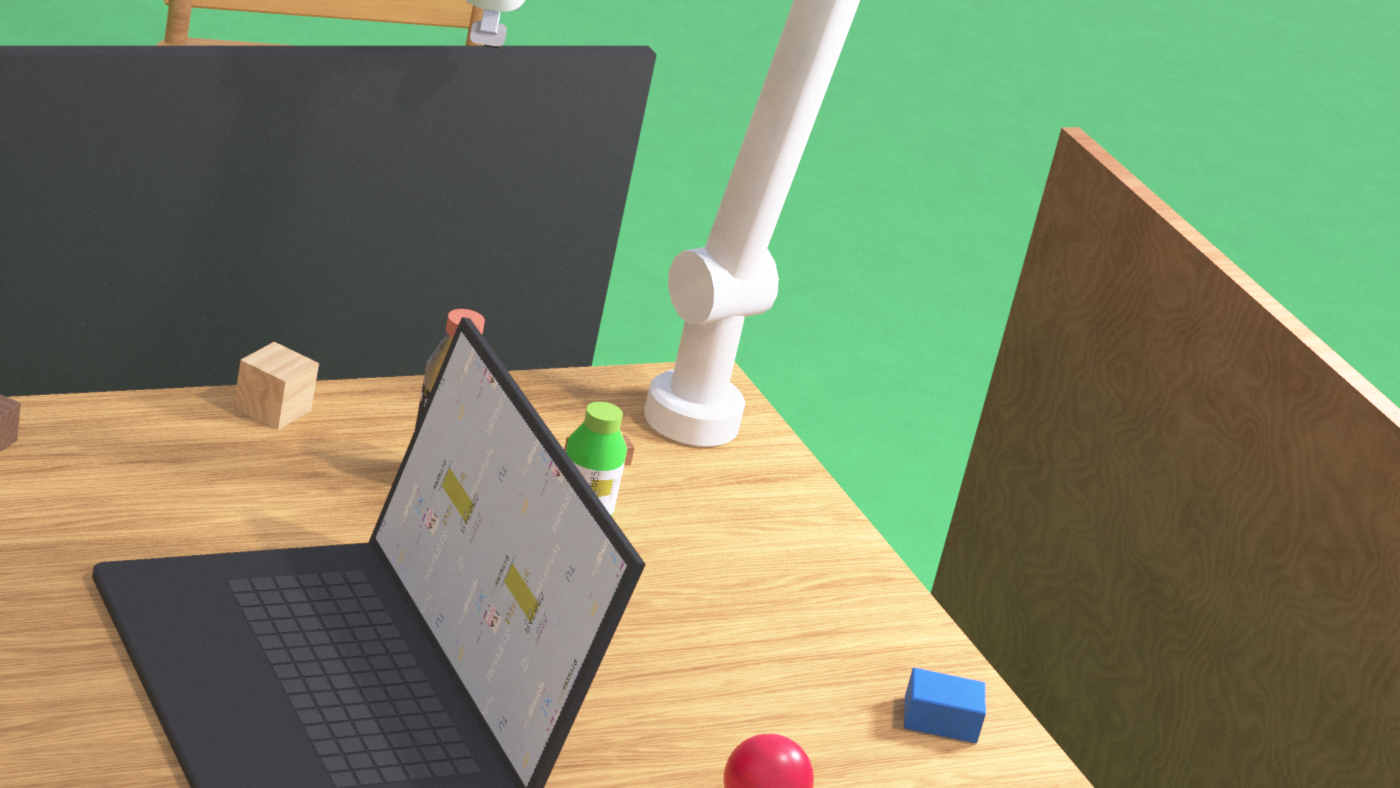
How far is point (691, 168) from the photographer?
490.8 centimetres

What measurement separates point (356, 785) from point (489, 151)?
0.961m

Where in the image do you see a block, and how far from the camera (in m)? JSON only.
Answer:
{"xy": [944, 705], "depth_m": 2.409}

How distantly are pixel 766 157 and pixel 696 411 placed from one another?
0.255 meters

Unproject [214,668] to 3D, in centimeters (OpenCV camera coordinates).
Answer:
(-35.9, 20.3, 228.9)

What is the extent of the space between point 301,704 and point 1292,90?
382.0 centimetres

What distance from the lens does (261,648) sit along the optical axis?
2323 mm

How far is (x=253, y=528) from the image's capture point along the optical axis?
2.485 metres

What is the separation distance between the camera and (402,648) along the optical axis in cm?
235.8

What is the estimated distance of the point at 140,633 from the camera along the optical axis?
7.574ft

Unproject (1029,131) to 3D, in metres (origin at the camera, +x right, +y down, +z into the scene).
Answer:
(0.567, -0.451, 5.316)

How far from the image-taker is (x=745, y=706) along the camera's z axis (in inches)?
94.70

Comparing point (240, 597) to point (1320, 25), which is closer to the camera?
point (240, 597)

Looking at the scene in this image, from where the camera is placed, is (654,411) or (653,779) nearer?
(653,779)

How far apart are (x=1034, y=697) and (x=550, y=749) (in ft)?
3.067

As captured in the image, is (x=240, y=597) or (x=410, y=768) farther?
(x=240, y=597)

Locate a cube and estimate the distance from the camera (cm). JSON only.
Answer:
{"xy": [276, 385], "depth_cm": 260.9}

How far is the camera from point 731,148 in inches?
197.09

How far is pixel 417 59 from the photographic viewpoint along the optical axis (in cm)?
292.0
